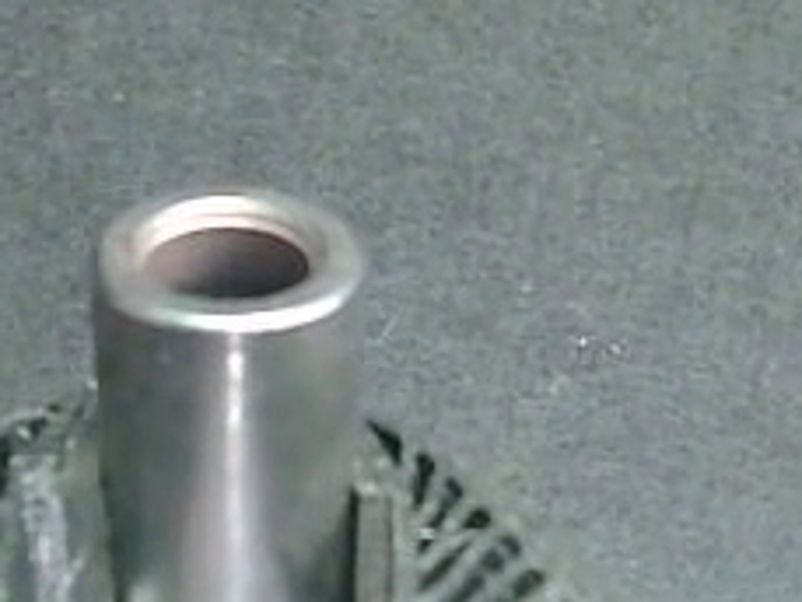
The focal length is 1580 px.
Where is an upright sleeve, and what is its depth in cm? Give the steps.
Location: (236, 383)
Opposite edges: (99, 458), (355, 458)
Apparent size = 355 - 99 = 256 px
True size ≈ 2.0 cm
Distance = focal length * true size / apparent size = 1580 * 2.0 / 256 = 12.3 cm
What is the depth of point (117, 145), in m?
0.226
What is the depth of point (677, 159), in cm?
24.4
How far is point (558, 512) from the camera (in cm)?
24.6
